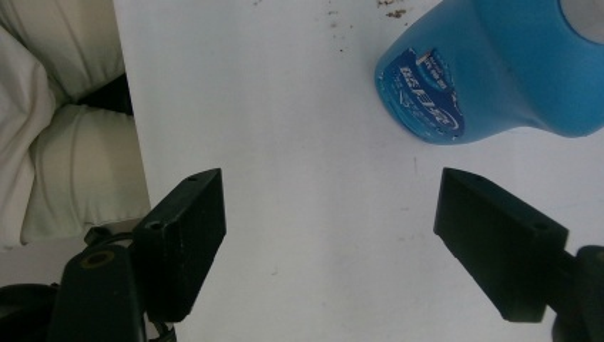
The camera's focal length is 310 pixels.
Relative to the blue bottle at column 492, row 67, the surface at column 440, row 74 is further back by 3.5cm.
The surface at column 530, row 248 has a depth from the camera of 6.7cm.
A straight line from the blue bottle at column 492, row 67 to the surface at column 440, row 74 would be 3.6cm long.
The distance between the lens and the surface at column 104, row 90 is 48.9cm.
